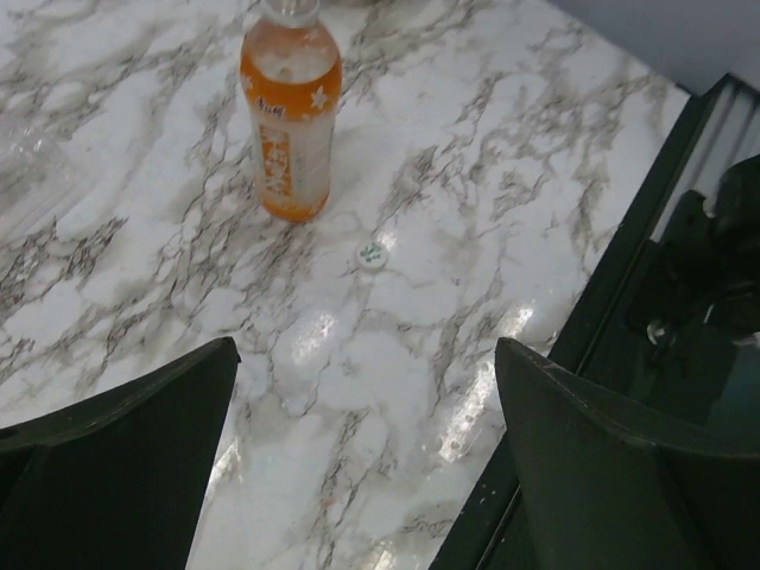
Is the bottle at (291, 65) within a radius of 10 in around the gripper fingertips?
A. No B. Yes
=> B
